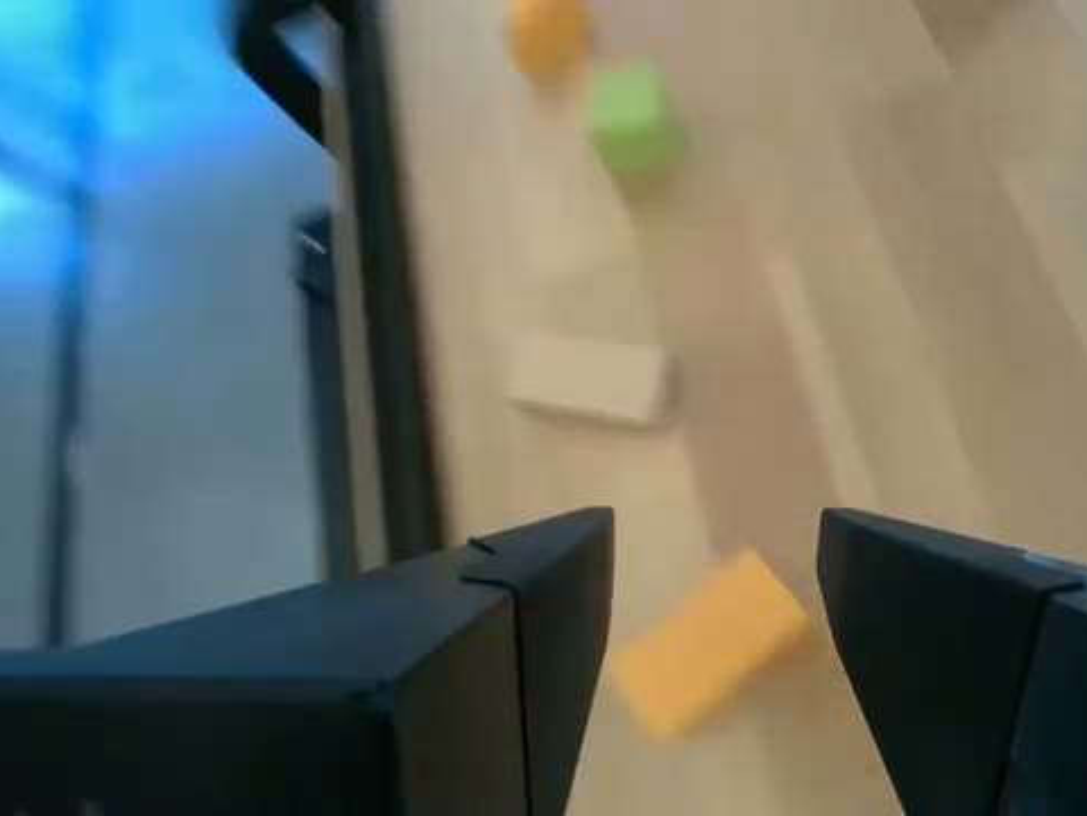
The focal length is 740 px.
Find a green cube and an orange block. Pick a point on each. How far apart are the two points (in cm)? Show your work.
Green cube: at (639, 139), depth ≈ 30.3 cm
Orange block: at (741, 622), depth ≈ 23.2 cm
Difference in the image plane ≈ 18.3 cm
Depth difference = 30.3 - 23.2 = 7.1 cm
Distance = sqrt(difference in the image plane^2 + depth difference^2) = sqrt(18.3^2 + 7.1^2) = 19.6 cm
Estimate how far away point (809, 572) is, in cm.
25.6
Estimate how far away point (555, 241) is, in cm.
33.2
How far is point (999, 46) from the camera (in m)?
0.299
